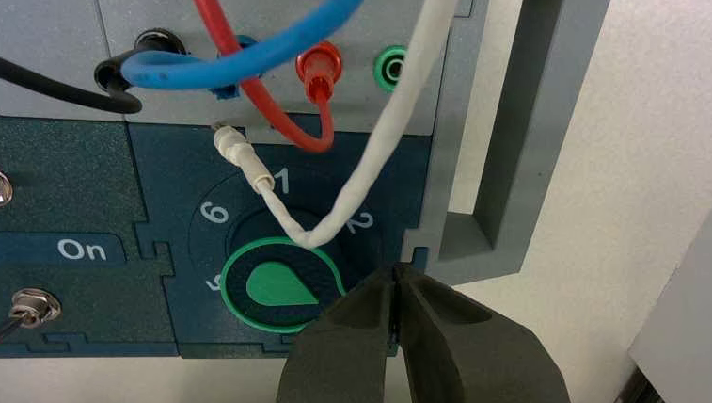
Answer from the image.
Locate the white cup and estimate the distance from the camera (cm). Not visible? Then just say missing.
missing
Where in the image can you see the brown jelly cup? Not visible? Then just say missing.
missing
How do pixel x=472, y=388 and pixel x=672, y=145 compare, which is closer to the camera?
pixel x=472, y=388
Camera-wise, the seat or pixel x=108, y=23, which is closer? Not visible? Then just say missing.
missing
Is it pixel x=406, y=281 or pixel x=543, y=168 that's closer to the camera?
pixel x=406, y=281
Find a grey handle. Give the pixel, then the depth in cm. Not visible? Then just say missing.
x=517, y=151, 14.2 centimeters
